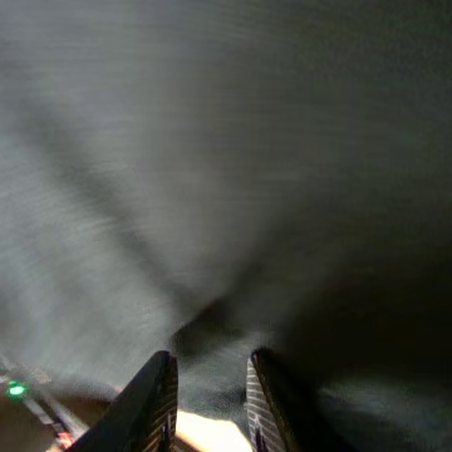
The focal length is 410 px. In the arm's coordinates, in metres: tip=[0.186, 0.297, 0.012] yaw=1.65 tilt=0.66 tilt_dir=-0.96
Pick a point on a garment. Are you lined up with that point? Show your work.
Garment: at (299, 177)
Spot straight below the gripper: (241, 331)
Gap right in the picture ≈ 0.006 m
Gap up in the picture ≈ 0.046 m
Picture right, in the arm's axes = (cos(yaw), sin(yaw)) = (cos(1.65), sin(1.65)) = (-0.079, 0.997)
Picture up, in the arm's axes = (-sin(yaw), cos(yaw)) = (-0.997, -0.079)
Move = gap right · picture right + gap up · picture up = 0.006 · (-0.079, 0.997) + 0.046 · (-0.997, -0.079) = (-0.046, 0.002) m
Goal = tip + move = (0.186, 0.297) + (-0.046, 0.002) = (0.140, 0.299) m
Distance to move = √((-0.046)² + 0.002²) = 0.046 m
Lined up (within 0.02 m)? 0.046 ≥ 0.02, so no
